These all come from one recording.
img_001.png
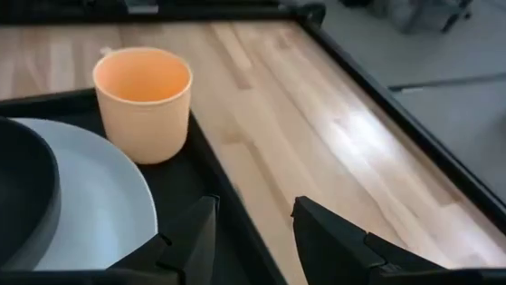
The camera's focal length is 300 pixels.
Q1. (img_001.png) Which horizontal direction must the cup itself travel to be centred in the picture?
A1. right

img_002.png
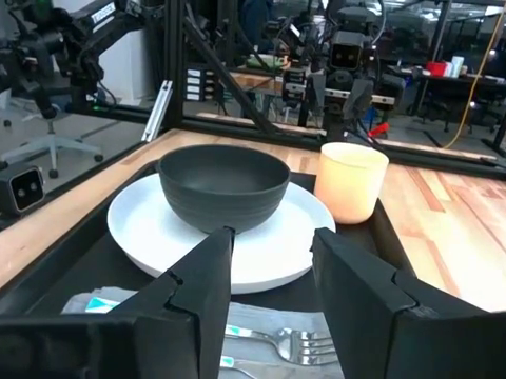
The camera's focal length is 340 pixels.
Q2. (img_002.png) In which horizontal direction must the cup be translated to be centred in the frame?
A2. left

